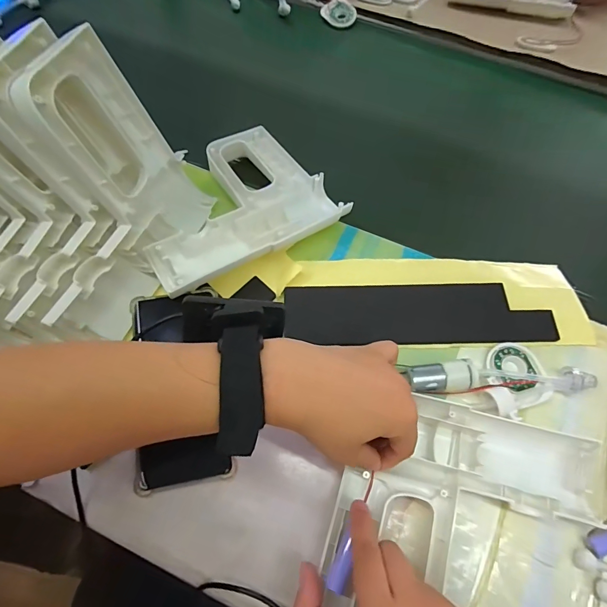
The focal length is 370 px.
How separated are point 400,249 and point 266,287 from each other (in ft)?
0.494

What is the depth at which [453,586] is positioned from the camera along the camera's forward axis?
0.273 m

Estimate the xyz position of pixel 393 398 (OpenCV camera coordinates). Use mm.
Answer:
(58, 62, 241)

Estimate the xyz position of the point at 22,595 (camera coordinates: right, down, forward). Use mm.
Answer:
(-197, 205, 262)

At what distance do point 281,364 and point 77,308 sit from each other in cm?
19.8

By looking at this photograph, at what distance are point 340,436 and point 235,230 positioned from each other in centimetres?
22.9

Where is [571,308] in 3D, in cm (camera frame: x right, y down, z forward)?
(26.4, 0.5, 36.9)

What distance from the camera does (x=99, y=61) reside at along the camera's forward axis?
29.8cm

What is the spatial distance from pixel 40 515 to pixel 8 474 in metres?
0.342

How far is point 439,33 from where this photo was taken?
1.985ft

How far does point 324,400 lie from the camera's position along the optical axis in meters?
0.223

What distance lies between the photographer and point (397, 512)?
11.74 inches

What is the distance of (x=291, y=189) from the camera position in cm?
41.6

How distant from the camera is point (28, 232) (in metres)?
0.335

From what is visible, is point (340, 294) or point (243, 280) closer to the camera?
point (243, 280)

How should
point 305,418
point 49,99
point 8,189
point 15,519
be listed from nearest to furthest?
1. point 305,418
2. point 49,99
3. point 8,189
4. point 15,519

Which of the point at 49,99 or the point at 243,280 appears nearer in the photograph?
the point at 49,99

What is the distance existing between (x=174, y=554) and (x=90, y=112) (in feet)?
1.203

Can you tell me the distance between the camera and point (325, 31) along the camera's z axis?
0.624 m

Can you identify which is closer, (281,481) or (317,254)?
(281,481)

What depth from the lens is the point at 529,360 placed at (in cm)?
34.3

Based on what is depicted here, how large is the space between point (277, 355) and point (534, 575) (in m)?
0.265

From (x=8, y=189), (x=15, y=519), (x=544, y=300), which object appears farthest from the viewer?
(x=15, y=519)
